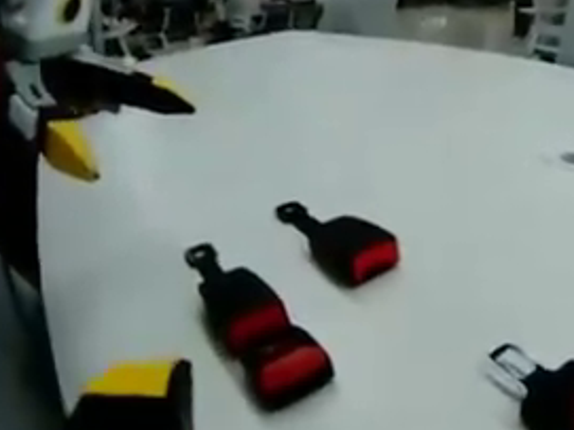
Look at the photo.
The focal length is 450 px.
estimated depth of the spot at pixel (191, 123)	0.791 m
distance camera to the spot at pixel (386, 126)	0.659 m
the spot at pixel (522, 278) camera distance	0.316 m
closest to lens, the spot at pixel (331, 293) or the spot at pixel (452, 51)	The spot at pixel (331, 293)
straight-line distance the spot at pixel (331, 293) to the spot at pixel (386, 126)	0.386 m
